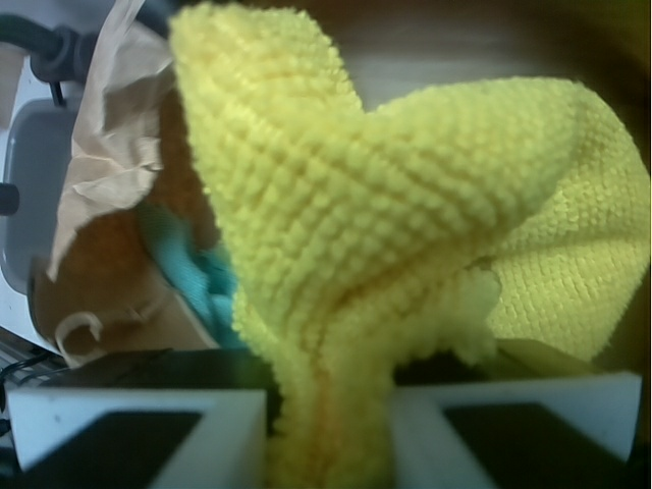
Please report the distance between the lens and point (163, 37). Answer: The camera is 10.4 centimeters from point (163, 37).
